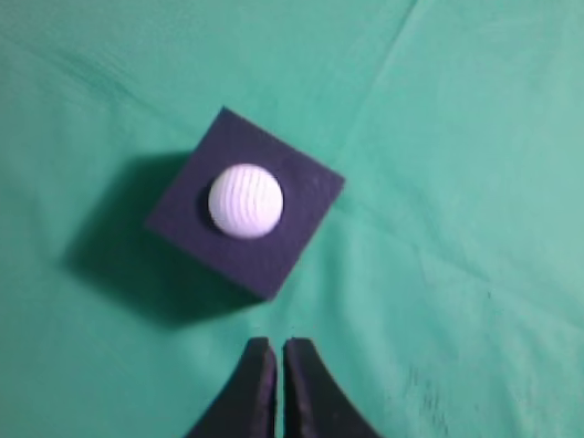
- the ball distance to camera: 29 cm
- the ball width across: 4 cm
